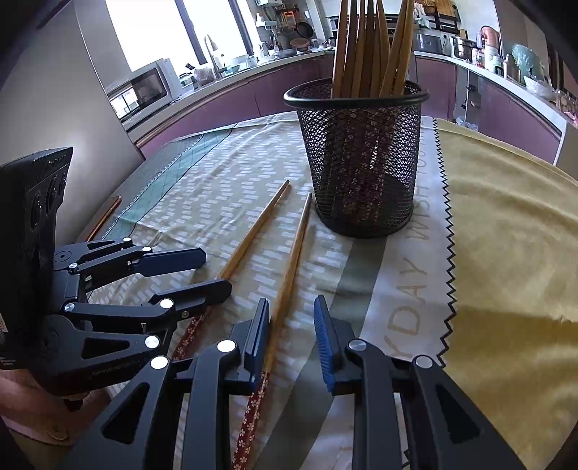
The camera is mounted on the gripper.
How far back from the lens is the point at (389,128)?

~90 millimetres

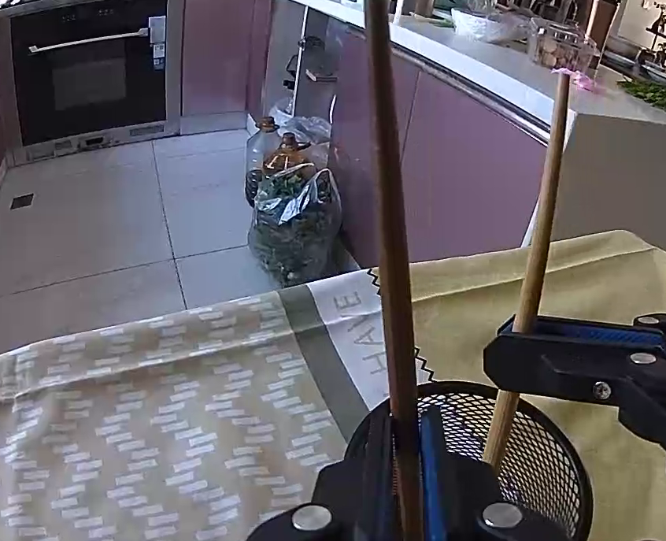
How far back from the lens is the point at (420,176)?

~1011 millimetres

